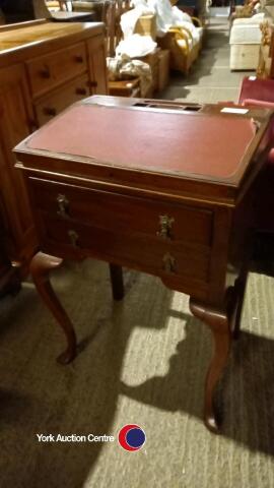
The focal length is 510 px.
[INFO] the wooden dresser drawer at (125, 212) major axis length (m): 0.47
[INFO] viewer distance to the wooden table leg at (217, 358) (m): 1.45
